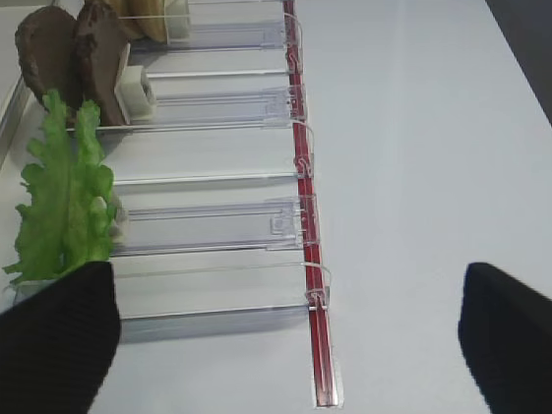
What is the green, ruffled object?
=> It looks like lettuce leaves, possibly artificial.
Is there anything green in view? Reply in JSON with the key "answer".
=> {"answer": "yes"}
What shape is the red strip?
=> Long, thin and straight
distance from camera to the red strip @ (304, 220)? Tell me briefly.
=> It's 13.4 inches away.
